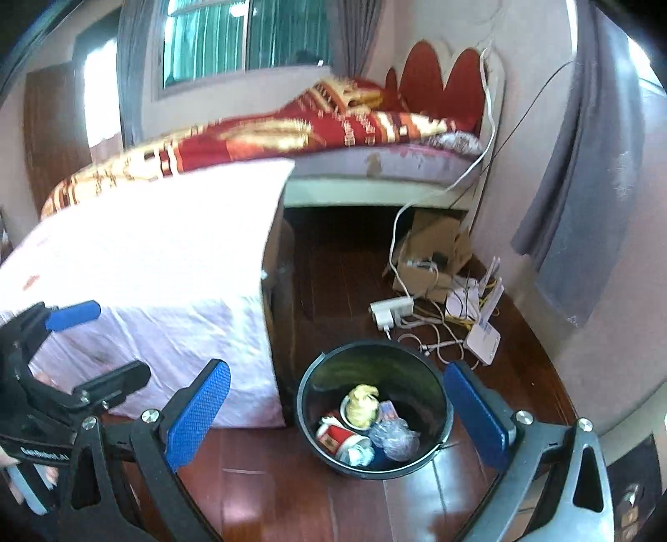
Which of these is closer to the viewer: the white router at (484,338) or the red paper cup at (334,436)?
The red paper cup
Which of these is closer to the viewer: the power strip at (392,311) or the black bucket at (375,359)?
The black bucket
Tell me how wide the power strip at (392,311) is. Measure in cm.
8.2 cm
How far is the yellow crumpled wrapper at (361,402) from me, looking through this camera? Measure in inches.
18.6 in
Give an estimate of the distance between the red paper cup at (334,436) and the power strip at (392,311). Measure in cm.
44.8 cm
